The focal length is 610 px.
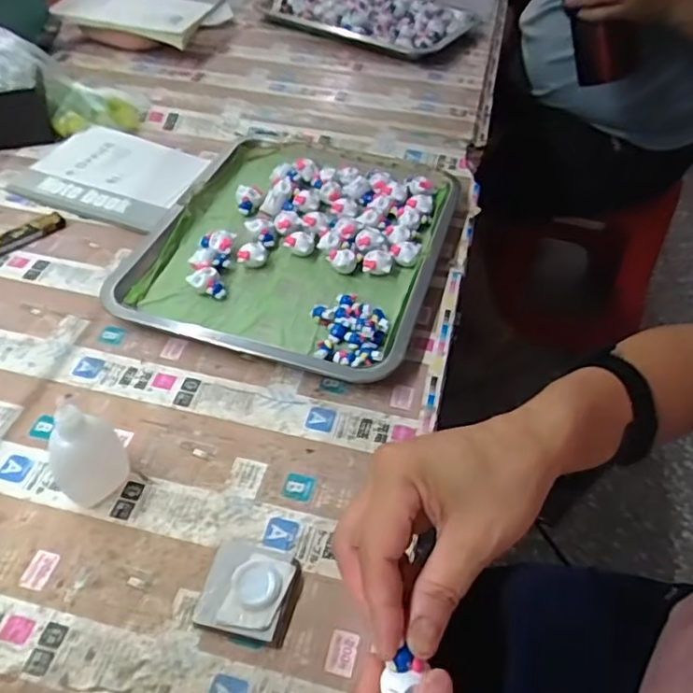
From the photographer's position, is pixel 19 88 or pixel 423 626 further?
pixel 19 88

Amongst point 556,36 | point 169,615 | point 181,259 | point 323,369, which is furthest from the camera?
point 556,36

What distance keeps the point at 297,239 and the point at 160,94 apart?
30.1 cm

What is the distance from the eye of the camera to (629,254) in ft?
4.144

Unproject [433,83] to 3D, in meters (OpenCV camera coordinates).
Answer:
(0.105, -0.317, 0.736)

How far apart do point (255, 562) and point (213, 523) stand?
0.047 m

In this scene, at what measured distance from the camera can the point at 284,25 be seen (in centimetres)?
81.0

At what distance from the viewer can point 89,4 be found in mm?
776

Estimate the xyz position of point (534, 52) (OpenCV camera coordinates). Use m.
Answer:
(0.279, -0.435, 0.905)

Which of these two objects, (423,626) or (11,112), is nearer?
(423,626)

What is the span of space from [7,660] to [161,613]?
8.3cm

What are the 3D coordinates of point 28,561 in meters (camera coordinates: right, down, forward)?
(-0.197, 0.133, 0.378)

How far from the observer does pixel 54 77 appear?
0.659 meters

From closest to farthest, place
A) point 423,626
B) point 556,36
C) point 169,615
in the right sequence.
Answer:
1. point 423,626
2. point 169,615
3. point 556,36

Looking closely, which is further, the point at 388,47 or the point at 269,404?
the point at 388,47

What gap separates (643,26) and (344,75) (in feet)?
1.131

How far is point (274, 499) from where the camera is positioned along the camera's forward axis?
1.345ft

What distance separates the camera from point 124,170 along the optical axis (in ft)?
2.104

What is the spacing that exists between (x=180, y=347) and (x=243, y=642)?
0.778 ft

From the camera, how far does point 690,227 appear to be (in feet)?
5.240

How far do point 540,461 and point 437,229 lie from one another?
33.3cm

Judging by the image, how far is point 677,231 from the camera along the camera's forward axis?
1.602 m

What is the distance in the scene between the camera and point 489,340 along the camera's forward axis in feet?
4.250
